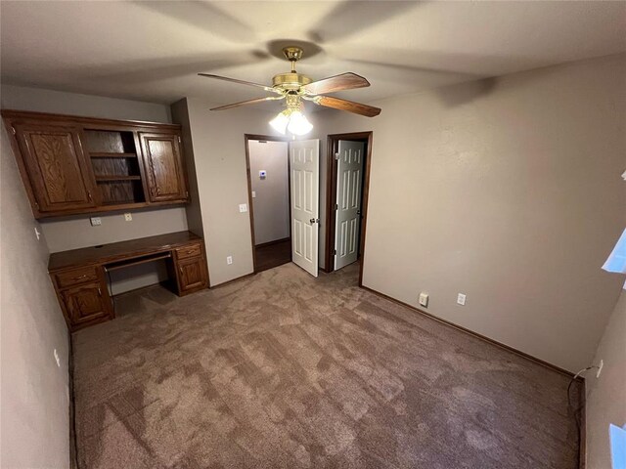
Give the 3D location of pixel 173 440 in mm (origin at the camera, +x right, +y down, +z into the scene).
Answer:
(-873, 1289, 1537)

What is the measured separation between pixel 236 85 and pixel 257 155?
237 cm

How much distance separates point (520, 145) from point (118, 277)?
14.6 feet

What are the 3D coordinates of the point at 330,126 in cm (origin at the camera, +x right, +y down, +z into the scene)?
(23, -144, 326)

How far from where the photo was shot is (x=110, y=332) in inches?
97.6

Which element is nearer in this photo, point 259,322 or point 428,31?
point 428,31

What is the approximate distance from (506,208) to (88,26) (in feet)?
9.83

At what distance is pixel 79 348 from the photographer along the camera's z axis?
228 cm

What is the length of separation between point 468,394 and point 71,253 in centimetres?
399

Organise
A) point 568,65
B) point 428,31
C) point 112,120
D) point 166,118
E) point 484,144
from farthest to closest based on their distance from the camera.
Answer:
point 166,118 → point 112,120 → point 484,144 → point 568,65 → point 428,31

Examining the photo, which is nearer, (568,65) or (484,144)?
(568,65)

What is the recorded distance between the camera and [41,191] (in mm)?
2305

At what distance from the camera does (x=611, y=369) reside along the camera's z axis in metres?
1.47

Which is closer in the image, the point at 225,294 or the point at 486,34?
the point at 486,34

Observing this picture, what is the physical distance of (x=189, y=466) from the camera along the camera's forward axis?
1.42 metres

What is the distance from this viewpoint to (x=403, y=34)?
1.32m

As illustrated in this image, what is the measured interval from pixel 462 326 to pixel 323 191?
2.34m

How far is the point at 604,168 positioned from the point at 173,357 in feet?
11.7

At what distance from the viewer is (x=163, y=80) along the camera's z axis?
6.93ft

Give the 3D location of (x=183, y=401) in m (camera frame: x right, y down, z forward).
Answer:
(-0.94, 1.21, 1.78)

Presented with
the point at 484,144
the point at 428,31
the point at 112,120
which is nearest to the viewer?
the point at 428,31

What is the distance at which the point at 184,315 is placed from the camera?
277 cm

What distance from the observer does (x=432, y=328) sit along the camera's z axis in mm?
2574
